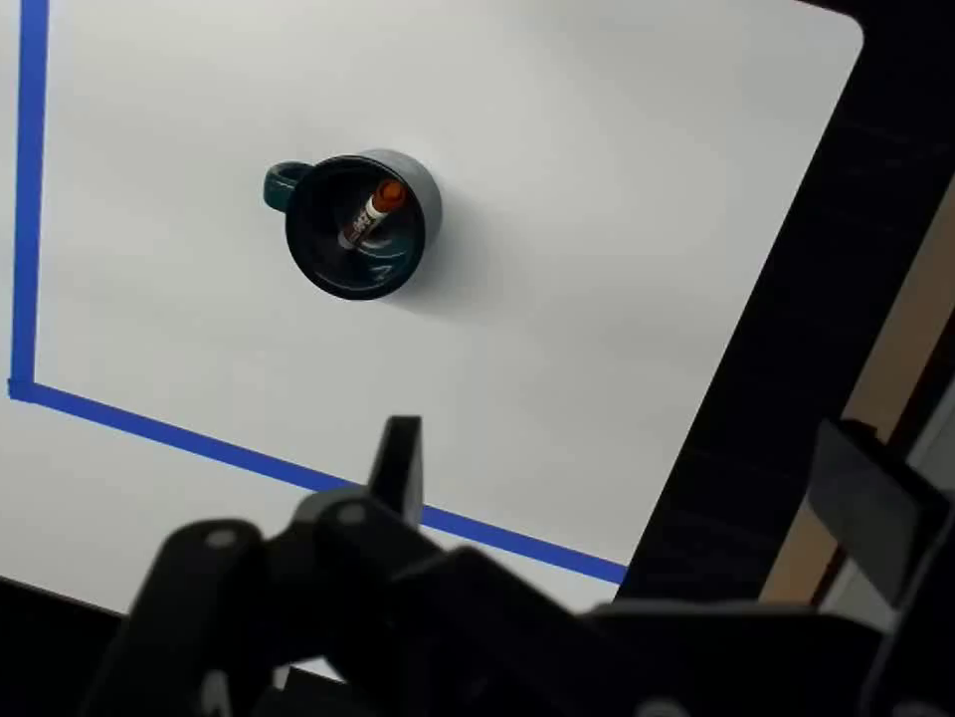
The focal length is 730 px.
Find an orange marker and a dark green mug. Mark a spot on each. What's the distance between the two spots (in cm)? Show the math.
Orange marker: pixel (385, 200), depth ~ 50.3 cm
Dark green mug: pixel (323, 190), depth ~ 55.5 cm
Gap in the image plane ~ 5.7 cm
Depth gap = 55.5 - 50.3 = 5.2 cm
Straight-line distance = sqrt(gap in the image plane**2 + depth gap**2) = sqrt(5.7**2 + 5.2**2) = 7.7 cm
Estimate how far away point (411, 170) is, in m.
0.54
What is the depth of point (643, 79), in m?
0.55
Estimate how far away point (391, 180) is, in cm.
50.0
